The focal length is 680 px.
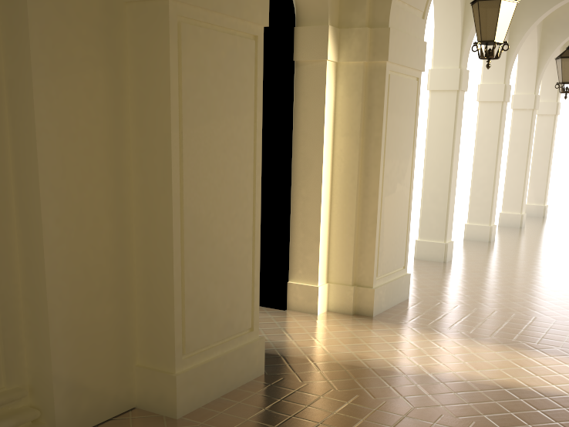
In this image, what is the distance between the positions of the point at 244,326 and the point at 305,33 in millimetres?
4524

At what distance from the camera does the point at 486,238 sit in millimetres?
17939

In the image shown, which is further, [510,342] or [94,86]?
[510,342]

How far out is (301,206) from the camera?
9.95 meters

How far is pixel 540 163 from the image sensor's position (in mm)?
24466

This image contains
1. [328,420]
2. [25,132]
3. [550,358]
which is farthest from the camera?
[550,358]

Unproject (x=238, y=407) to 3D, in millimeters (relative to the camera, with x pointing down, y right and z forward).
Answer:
(1862, -446, 6338)

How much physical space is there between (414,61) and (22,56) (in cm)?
651

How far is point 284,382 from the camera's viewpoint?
704 cm

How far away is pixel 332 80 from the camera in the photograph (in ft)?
32.0

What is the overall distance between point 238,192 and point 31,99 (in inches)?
85.6

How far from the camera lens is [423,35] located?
1066 cm

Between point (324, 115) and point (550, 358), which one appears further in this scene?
point (324, 115)

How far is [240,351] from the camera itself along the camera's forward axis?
685 cm

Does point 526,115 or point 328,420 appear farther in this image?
point 526,115

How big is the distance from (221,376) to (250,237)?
1.44m

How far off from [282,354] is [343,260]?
7.86ft

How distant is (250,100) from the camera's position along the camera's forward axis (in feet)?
22.3

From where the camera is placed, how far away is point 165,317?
19.8 feet

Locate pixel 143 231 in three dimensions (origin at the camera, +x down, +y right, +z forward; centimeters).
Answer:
(17, -126, 608)

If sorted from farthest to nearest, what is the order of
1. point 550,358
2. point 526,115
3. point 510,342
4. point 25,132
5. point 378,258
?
point 526,115 > point 378,258 > point 510,342 > point 550,358 > point 25,132

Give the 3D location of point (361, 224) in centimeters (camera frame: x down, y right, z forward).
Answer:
(17, 112, 992)

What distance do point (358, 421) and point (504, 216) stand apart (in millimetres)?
16693
